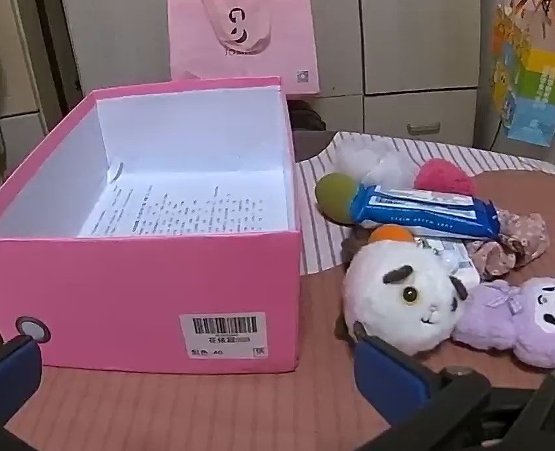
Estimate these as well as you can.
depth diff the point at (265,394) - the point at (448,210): -9 cm
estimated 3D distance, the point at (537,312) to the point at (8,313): 35 cm
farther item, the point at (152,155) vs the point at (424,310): The point at (152,155)
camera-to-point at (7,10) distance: 106 cm
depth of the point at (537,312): 30 cm
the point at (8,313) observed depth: 28 cm
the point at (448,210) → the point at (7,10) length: 120 cm
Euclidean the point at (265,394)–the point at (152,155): 32 cm
